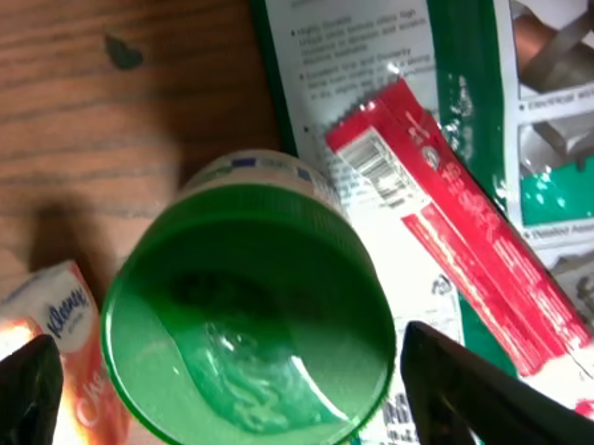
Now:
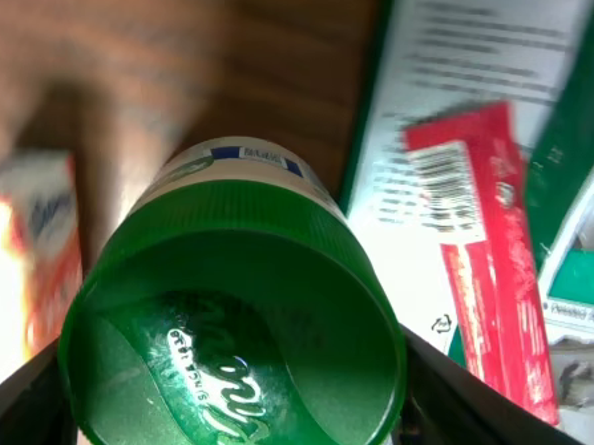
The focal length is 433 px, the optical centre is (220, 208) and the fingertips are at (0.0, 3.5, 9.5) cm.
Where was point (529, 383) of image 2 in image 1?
[543, 311]
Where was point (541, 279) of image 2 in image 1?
[510, 214]
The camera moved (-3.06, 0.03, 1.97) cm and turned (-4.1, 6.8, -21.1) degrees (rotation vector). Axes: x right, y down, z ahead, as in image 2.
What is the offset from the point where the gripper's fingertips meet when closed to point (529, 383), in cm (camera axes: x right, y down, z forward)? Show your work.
In image 1: (543, 311)
Lens distortion: small
With the camera's turn undone = (543, 311) rotated by (4.1, -6.8, 21.1) degrees = (418, 364)
Disparity in x = 418 - 529 = -111 px
Pixels from centre = 418 - 220 = 198 px
Depth = (focal length · move right - pixels from centre · move ahead) / disparity = (433 · (-3.06) - 198 · 1.97) / (-111) = (-1324.98 - 390.06) / (-111) = -1715.04 / (-111) = 15.5 cm
Right of the camera ≈ 11.3 cm
Down from the camera ≈ 6.3 cm
Offset = (right, down, depth) - fingertips = (11.3, 6.3, 15.5) - (0.0, 3.5, 9.5) = (11.3, 2.8, 6.0) cm
Between the fingers? no
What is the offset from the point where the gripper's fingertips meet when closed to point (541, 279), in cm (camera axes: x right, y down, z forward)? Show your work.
In image 1: (510, 214)
Lens distortion: small
With the camera's turn undone = (510, 214) rotated by (4.1, -6.8, 21.1) degrees = (426, 272)
Disparity in x = 426 - 541 = -115 px
Pixels from centre = 426 - 220 = 206 px
Depth = (focal length · move right - pixels from centre · move ahead) / disparity = (433 · (-3.06) - 206 · 1.97) / (-115) = (-1324.98 - 405.82) / (-115) = -1730.8 / (-115) = 15.1 cm
Right of the camera ≈ 11.4 cm
Down from the camera ≈ 2.5 cm
Offset = (right, down, depth) - fingertips = (11.4, 2.5, 15.1) - (0.0, 3.5, 9.5) = (11.4, -1.0, 5.6) cm
Between the fingers? no
